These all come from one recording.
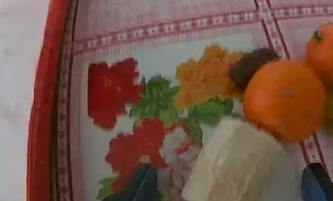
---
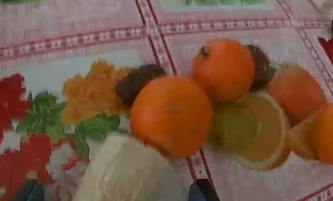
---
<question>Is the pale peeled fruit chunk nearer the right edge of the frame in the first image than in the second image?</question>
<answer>Yes</answer>
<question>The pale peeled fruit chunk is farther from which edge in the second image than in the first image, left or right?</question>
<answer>Right</answer>
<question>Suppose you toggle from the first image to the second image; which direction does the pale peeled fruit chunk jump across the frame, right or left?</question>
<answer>Left</answer>
